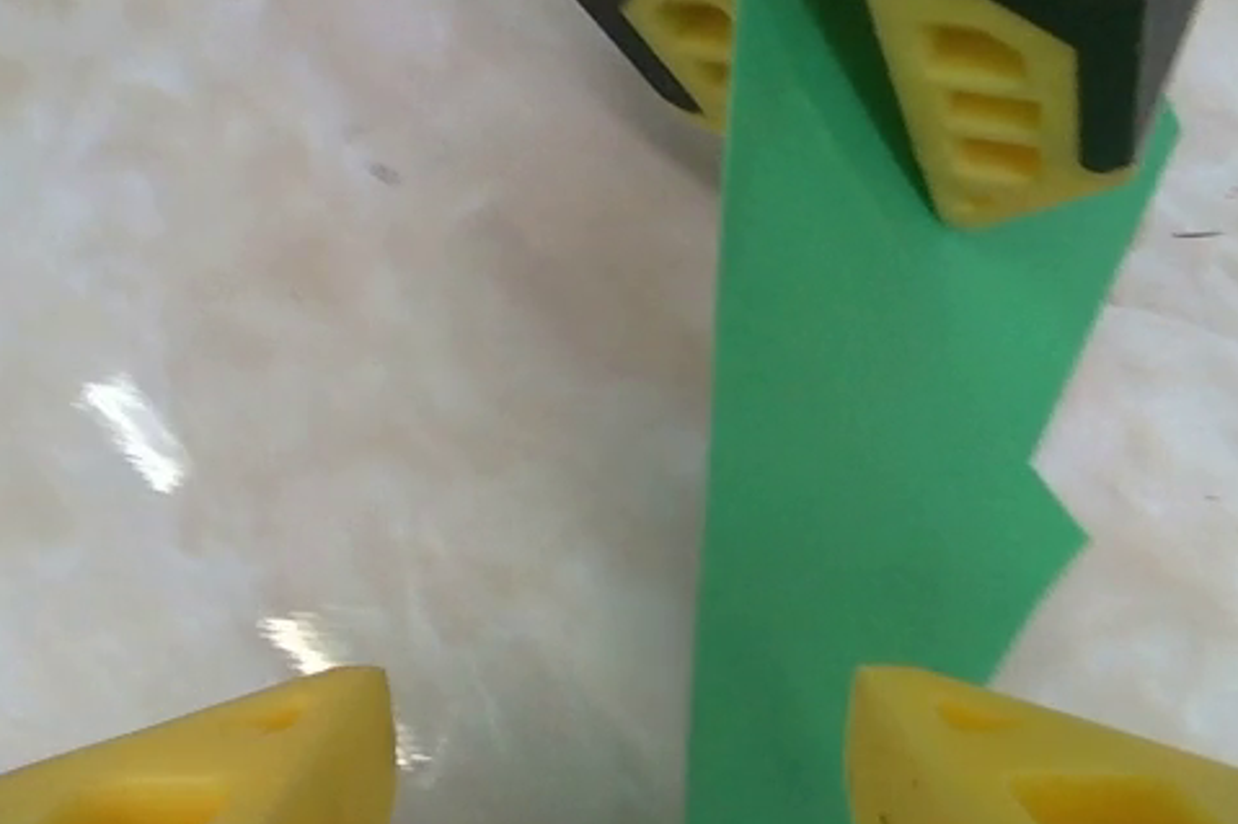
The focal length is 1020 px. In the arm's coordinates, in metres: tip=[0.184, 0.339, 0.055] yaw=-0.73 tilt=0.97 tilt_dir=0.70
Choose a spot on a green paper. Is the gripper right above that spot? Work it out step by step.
Green paper: pixel (931, 546)
Where the gripper would land: (553, 770)
Error right in the image: about 0.053 m
Error up in the image: about 0.030 m
Image right, in the arm's axes = (cos(yaw), sin(yaw)) = (cos(-0.73), sin(-0.73)) = (0.745, -0.667)
Image up, in the arm's axes = (-sin(yaw), cos(yaw)) = (0.667, 0.745)
Move = error right * image right + error up * image up = 0.053 * (0.745, -0.667) + 0.030 * (0.667, 0.745) = (0.059, -0.013) m
New position = tip + move = (0.184, 0.339) + (0.059, -0.013) = (0.243, 0.326) m
Length of the move = sqrt(0.059^2 + (-0.013)^2) = 0.060 m
Lined up (within 0.02 m)? 0.060 >= 0.02, so no
